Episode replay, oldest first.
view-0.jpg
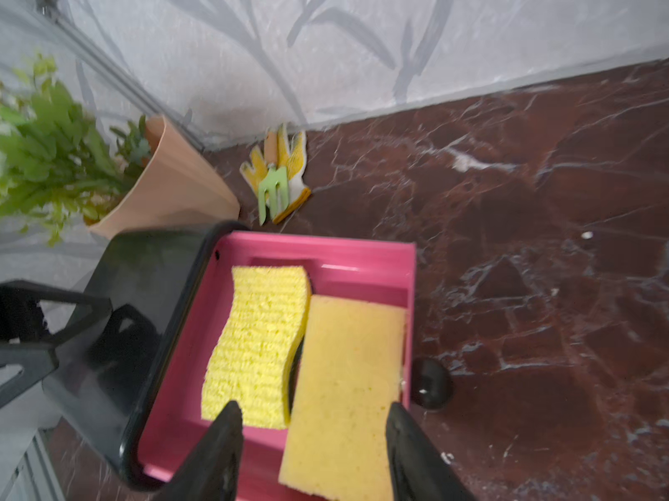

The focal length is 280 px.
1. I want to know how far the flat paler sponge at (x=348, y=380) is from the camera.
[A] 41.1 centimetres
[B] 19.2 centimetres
B
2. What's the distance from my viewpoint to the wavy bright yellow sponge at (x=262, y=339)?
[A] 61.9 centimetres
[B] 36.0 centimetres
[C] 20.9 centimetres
C
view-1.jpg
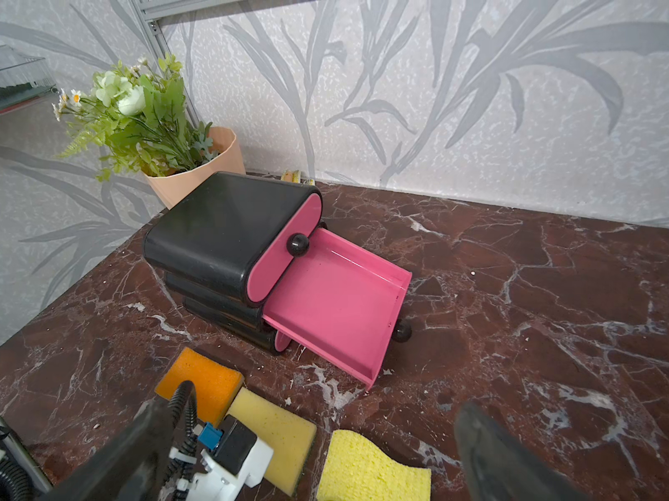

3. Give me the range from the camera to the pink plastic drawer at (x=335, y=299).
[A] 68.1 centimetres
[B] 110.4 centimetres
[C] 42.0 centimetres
C
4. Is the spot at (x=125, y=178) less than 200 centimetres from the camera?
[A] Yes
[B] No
A
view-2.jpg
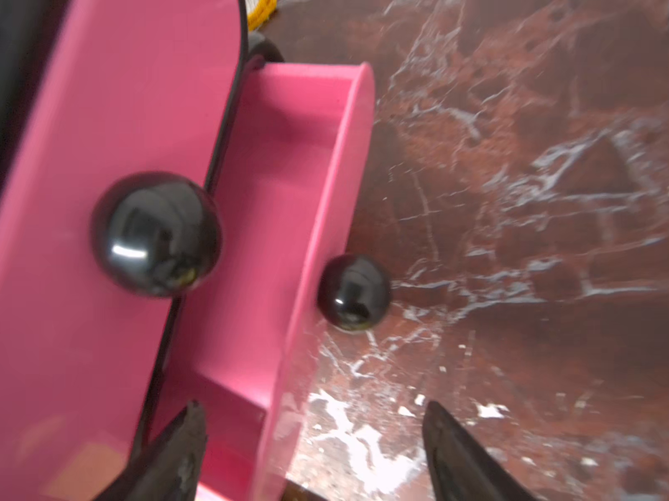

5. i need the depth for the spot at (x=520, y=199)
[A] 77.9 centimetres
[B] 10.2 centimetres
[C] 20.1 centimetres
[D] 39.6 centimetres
C
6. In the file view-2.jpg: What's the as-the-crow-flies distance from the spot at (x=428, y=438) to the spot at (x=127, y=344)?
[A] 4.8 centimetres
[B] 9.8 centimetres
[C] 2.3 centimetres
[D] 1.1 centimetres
B
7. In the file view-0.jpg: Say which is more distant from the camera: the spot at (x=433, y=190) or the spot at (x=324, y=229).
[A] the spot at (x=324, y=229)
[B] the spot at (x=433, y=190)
A
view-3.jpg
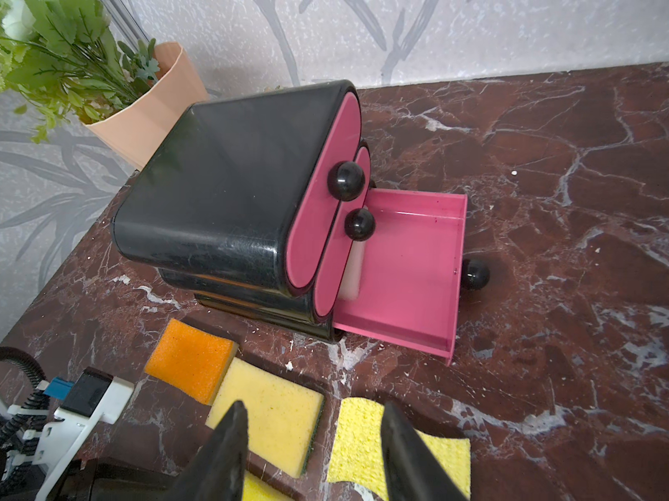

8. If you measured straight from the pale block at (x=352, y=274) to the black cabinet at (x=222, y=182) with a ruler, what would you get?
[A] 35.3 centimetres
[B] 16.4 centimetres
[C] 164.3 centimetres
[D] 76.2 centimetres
B
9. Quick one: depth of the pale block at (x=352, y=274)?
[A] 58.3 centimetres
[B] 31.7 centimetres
B
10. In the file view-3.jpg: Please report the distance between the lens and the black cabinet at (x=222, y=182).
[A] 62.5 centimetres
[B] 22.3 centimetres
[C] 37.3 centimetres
B
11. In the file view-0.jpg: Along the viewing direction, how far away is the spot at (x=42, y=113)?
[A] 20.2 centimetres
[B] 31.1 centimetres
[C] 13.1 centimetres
B
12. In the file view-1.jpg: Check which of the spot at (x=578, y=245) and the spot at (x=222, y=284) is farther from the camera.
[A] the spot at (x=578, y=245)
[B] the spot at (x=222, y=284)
A
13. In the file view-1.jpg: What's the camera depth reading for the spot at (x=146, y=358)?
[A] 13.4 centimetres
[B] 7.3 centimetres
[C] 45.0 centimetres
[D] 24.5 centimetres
C
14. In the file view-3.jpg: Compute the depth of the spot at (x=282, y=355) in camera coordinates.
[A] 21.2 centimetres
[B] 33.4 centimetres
B
